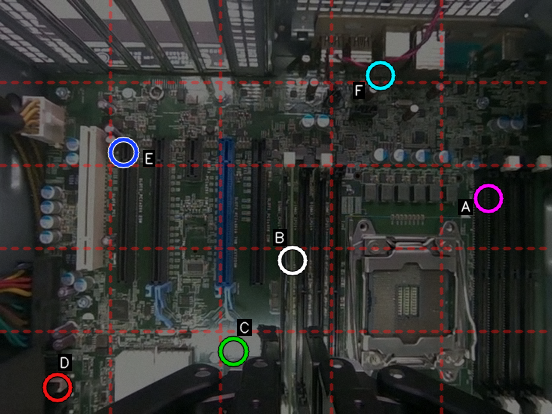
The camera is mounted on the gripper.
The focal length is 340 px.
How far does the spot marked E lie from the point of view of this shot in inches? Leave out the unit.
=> 8.3
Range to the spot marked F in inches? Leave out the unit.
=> 8.7
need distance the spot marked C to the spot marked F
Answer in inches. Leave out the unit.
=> 8.0
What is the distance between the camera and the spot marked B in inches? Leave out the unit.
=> 8.6
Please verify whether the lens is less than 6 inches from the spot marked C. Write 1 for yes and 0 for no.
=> 0
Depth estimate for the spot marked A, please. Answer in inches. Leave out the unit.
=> 8.7
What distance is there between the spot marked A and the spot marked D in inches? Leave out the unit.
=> 11.8
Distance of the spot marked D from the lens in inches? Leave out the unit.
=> 8.1
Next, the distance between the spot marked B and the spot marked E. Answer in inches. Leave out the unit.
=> 4.9
